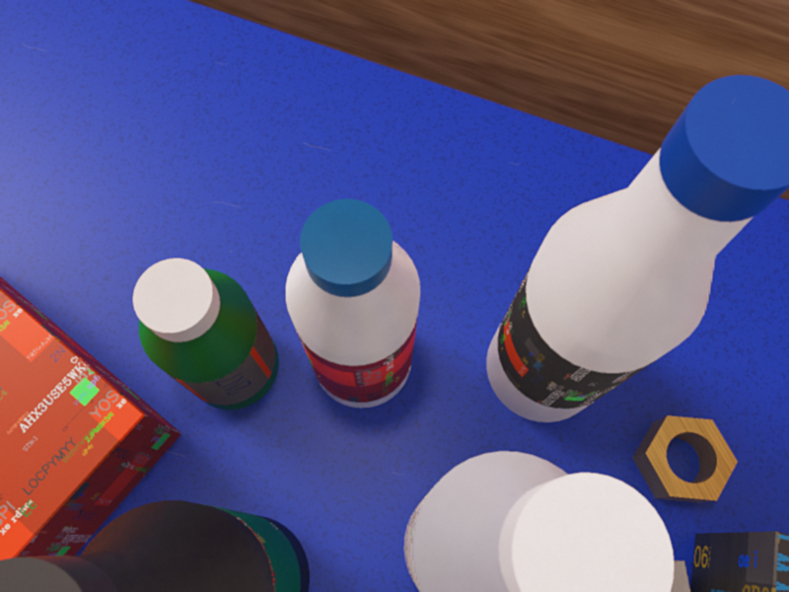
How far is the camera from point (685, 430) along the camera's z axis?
0.35 m

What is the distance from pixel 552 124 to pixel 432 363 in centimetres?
16.5

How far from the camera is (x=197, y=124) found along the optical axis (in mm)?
427

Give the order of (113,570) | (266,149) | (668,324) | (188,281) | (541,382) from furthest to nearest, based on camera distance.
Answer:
(266,149), (541,382), (188,281), (668,324), (113,570)

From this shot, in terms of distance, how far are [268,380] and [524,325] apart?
0.14 meters

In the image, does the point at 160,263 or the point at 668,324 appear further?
the point at 160,263

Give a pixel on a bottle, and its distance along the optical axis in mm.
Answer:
[641, 255], 203 mm

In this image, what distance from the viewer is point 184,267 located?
27.6 cm

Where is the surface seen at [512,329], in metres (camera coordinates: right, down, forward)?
(0.050, 0.014, 0.303)

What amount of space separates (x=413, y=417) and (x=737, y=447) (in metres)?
0.17

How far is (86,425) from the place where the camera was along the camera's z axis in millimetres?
309

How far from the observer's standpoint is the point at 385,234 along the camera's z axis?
232 millimetres

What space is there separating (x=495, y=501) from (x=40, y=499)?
210 millimetres

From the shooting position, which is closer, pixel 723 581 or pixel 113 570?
pixel 113 570

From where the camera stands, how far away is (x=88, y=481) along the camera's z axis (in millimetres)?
305

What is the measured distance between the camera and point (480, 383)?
378mm

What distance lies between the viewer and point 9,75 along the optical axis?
0.44m

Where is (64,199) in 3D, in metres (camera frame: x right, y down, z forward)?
(-0.189, -0.055, 0.410)
